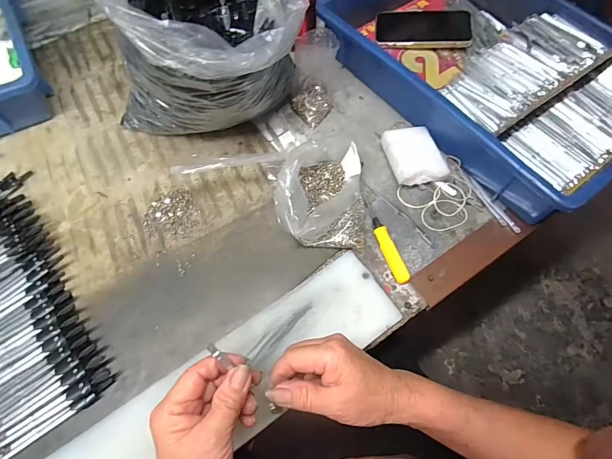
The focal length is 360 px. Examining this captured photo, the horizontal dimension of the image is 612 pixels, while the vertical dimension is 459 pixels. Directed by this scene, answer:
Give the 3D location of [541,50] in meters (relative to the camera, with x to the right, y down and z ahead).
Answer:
(0.315, -0.239, 0.485)

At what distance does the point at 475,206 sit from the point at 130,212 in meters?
0.428

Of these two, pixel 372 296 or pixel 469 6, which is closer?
pixel 372 296

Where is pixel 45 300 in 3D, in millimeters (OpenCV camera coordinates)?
(-275, 75, 382)

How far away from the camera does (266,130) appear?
1.648 ft

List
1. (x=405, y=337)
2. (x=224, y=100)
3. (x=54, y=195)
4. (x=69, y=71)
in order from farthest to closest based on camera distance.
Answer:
(x=405, y=337), (x=69, y=71), (x=54, y=195), (x=224, y=100)

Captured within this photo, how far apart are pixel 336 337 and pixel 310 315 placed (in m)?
0.079

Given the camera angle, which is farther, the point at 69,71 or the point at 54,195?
the point at 69,71

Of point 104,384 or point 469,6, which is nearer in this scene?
point 104,384

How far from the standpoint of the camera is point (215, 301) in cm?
40.4

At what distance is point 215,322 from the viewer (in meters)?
0.393

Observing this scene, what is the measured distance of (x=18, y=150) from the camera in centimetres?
48.9

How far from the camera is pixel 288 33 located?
36.5cm

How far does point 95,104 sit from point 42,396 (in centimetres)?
39.0

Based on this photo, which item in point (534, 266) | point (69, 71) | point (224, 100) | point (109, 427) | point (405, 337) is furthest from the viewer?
point (534, 266)

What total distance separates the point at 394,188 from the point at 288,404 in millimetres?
292

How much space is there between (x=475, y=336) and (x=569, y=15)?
76.7 cm

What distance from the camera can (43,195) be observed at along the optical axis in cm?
46.0

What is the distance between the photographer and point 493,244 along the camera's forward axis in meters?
0.428

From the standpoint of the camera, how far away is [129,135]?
501 millimetres

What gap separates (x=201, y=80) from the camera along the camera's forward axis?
0.347 metres

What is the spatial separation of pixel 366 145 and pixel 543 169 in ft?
0.691

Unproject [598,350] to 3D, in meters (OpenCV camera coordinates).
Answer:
(0.773, 0.320, 0.958)
